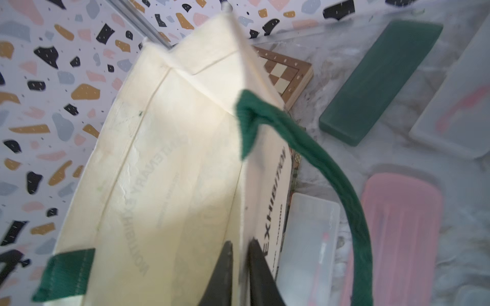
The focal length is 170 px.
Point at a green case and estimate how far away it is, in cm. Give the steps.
Location: (379, 81)
Endpoints: (360, 62), (399, 91)
Size in the image = sqrt((399 - 360)^2 + (91 - 62)^2) = 49 px
Physical size: about 7.2 cm
Distance from the camera = focal length * physical size / size in the image = 170 * 7.2 / 49 = 25.0 cm
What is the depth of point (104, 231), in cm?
20.0
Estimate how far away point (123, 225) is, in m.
0.209
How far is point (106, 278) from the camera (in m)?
0.186
